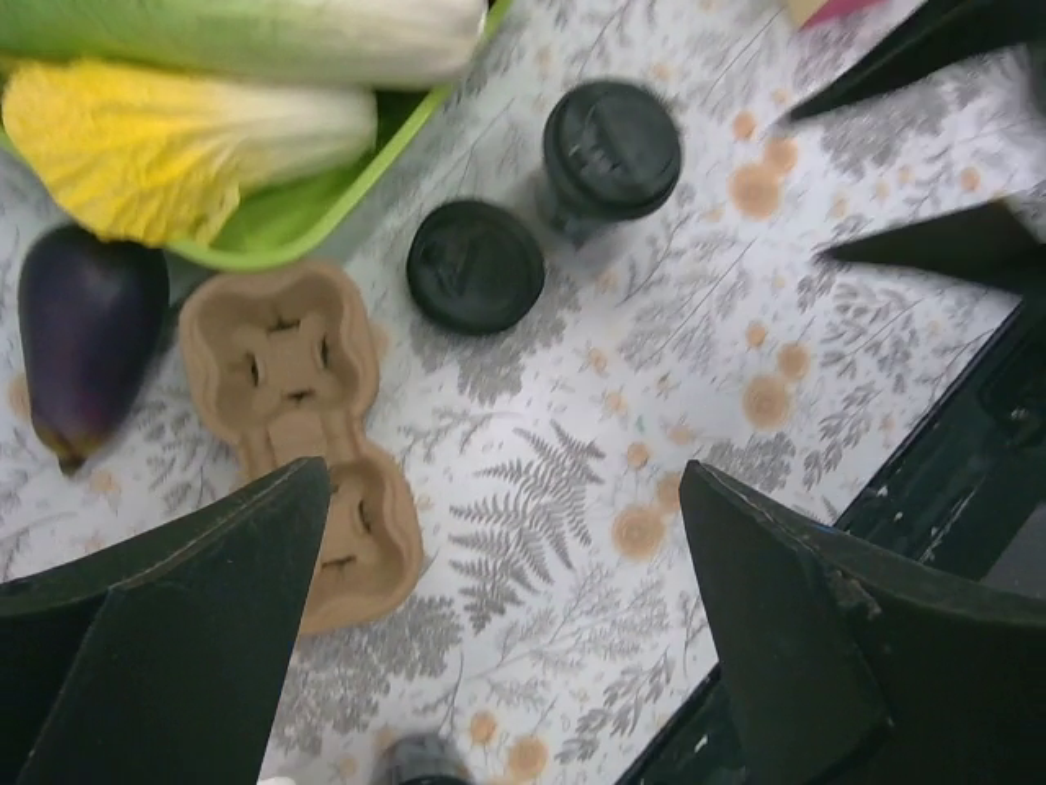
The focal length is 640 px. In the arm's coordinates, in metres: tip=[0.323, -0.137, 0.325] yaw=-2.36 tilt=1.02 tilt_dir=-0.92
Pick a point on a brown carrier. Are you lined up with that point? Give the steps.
Brown carrier: pixel (303, 424)
Spot straight below the gripper: (416, 481)
Gap right in the picture ≈ -0.070 m
Gap up in the picture ≈ 0.032 m
Picture right, in the arm's axes = (cos(yaw), sin(yaw)) = (cos(-2.36), sin(-2.36)) = (-0.710, -0.704)
Picture up, in the arm's axes = (-sin(yaw), cos(yaw)) = (0.704, -0.710)
Move = gap right * picture right + gap up * picture up = -0.070 * (-0.710, -0.704) + 0.032 * (0.704, -0.710) = (0.072, 0.027) m
New position = tip + move = (0.323, -0.137) + (0.072, 0.027) = (0.395, -0.110) m
Distance to move = sqrt(0.072^2 + 0.027^2) = 0.077 m
Lined up (within 0.02 m)? 0.077 >= 0.02, so no
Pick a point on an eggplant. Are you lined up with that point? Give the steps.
Eggplant: pixel (82, 336)
Spot straight below the gripper: (416, 481)
Gap right in the picture ≈ -0.195 m
Gap up in the picture ≈ 0.079 m
Picture right, in the arm's axes = (cos(yaw), sin(yaw)) = (cos(-2.36), sin(-2.36)) = (-0.710, -0.704)
Picture up, in the arm's axes = (-sin(yaw), cos(yaw)) = (0.704, -0.710)
Move = gap right * picture right + gap up * picture up = -0.195 * (-0.710, -0.704) + 0.079 * (0.704, -0.710) = (0.194, 0.081) m
New position = tip + move = (0.323, -0.137) + (0.194, 0.081) = (0.517, -0.056) m
Distance to move = sqrt(0.194^2 + 0.081^2) = 0.210 m
Lined up (within 0.02 m)? 0.210 >= 0.02, so no
